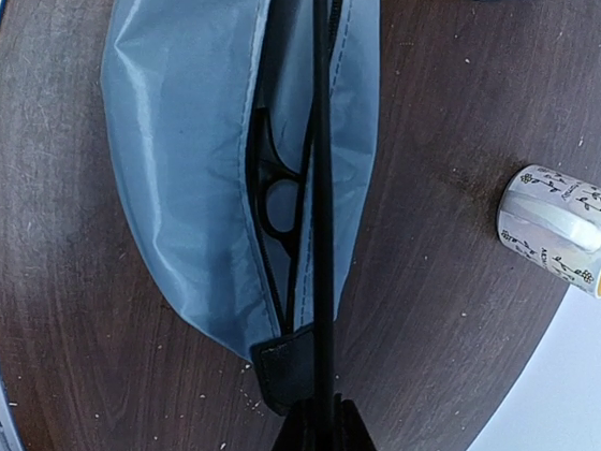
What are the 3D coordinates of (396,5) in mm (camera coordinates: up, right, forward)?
(138, 59, 195)

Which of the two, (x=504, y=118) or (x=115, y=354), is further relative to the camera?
(x=504, y=118)

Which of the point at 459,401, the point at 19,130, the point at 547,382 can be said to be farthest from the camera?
the point at 547,382

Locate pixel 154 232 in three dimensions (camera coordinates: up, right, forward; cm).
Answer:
(-0.2, -4.8, 11.3)

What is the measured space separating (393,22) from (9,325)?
0.310 metres

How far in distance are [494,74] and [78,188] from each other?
0.984 feet

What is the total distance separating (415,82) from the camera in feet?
0.728

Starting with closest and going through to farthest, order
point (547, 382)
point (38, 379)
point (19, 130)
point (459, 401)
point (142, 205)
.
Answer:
1. point (142, 205)
2. point (19, 130)
3. point (38, 379)
4. point (459, 401)
5. point (547, 382)

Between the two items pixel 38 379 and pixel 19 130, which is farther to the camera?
pixel 38 379

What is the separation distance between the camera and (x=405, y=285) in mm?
292

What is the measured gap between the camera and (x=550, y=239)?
0.812ft

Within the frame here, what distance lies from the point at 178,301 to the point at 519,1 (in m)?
0.331

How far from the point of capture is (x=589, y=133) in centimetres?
34.1

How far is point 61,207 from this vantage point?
167 millimetres

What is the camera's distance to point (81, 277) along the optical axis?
185 millimetres

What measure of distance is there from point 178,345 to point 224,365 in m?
0.041

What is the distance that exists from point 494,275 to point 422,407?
0.629 feet

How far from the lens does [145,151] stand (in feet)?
0.338

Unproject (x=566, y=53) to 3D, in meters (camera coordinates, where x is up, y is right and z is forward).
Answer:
(0.176, 0.270, 0.273)

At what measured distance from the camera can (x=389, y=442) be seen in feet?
1.339

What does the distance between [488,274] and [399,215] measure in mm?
159

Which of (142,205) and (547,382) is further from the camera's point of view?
(547,382)

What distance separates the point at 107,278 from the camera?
19.3 centimetres
